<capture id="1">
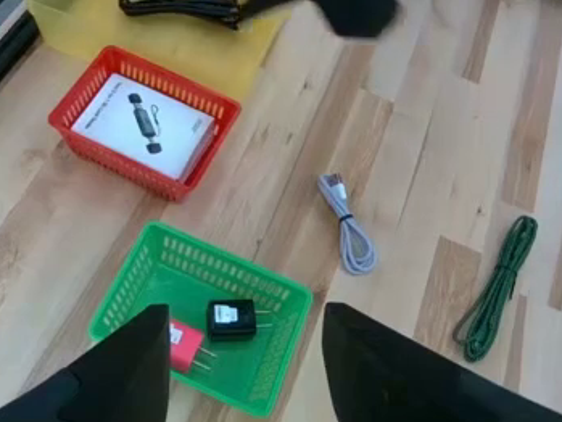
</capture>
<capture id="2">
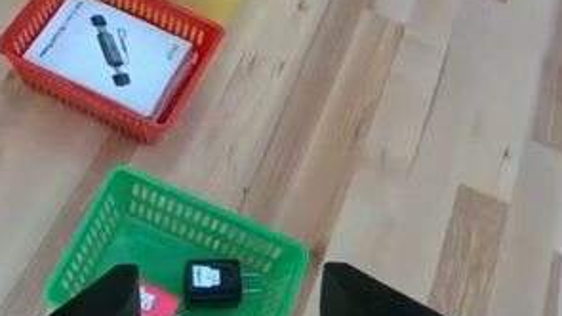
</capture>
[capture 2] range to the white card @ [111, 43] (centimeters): 50.3
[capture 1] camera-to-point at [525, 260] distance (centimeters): 57.3
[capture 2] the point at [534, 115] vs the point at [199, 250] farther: point at [534, 115]
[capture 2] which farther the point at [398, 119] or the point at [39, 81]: point at [398, 119]
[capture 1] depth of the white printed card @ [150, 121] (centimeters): 50.3
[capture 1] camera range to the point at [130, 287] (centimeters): 43.2
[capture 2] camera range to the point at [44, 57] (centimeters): 48.4
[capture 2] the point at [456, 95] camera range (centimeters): 61.2
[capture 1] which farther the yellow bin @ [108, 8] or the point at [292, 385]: yellow bin @ [108, 8]
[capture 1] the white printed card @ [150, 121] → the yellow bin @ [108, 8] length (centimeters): 20.3
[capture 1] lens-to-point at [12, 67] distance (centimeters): 53.9
